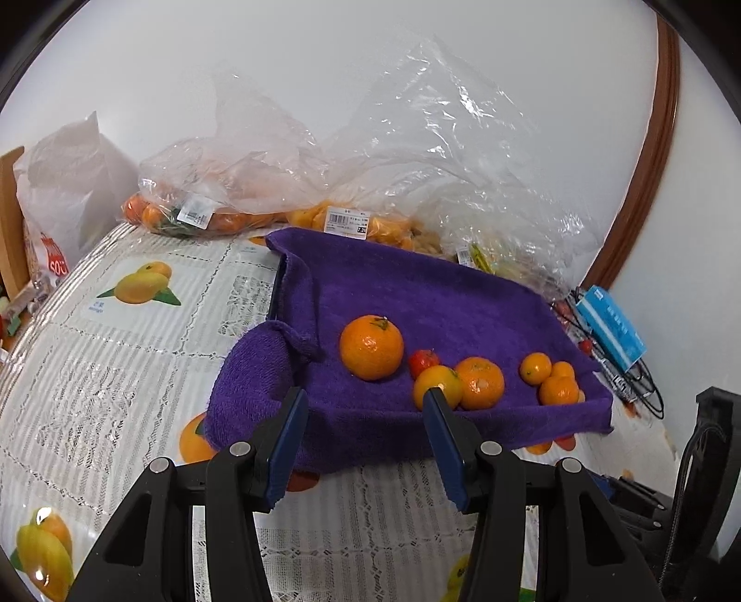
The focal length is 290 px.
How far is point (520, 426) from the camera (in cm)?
17.1
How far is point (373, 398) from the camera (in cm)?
18.5
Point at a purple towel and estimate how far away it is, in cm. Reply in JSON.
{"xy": [454, 310], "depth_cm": 30.5}
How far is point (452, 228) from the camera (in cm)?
32.9
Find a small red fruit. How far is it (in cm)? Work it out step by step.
Position in the image: (425, 358)
Endpoints: (409, 369), (435, 353)
Size in pixels = √((435 - 409)² + (369 - 353)²) = 31 px
Actual size ≈ 2.3 cm
Distance from the camera = focal length × actual size / size in pixels = 290 × 2.3 / 31 = 21.5 cm
